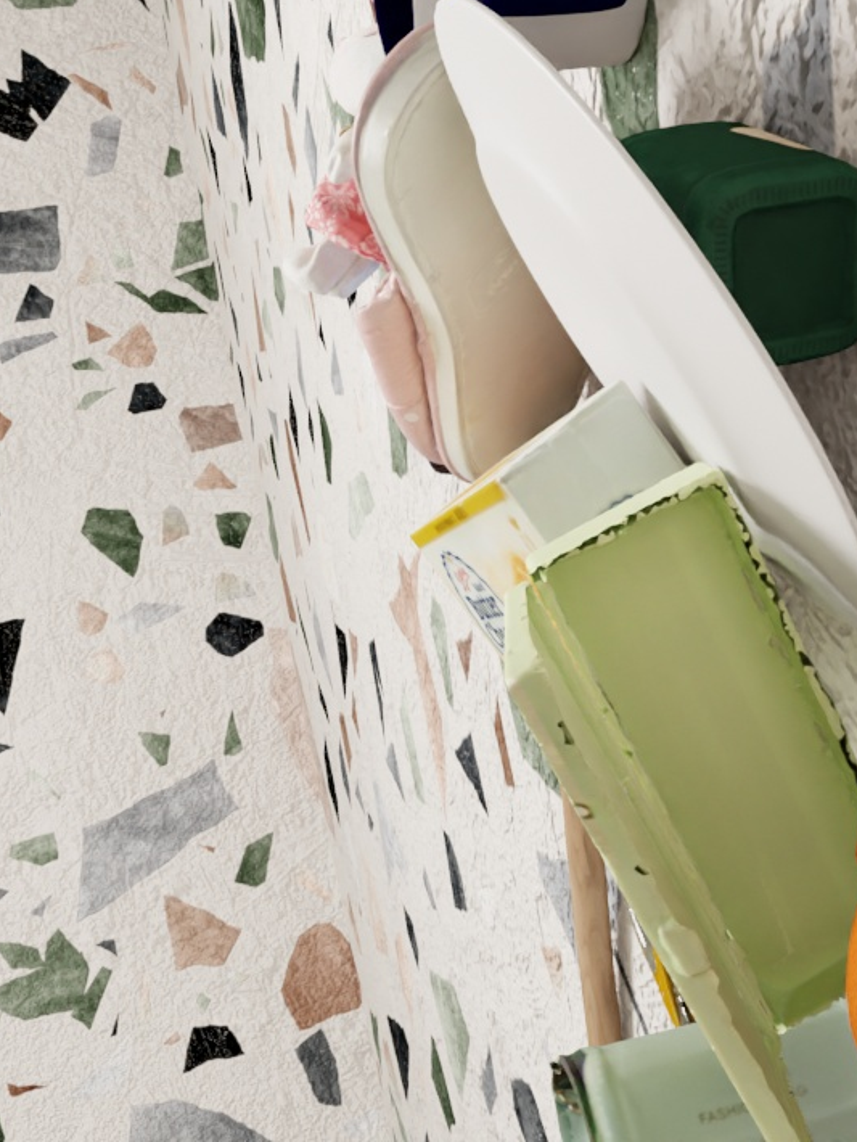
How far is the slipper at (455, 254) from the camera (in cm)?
64.6
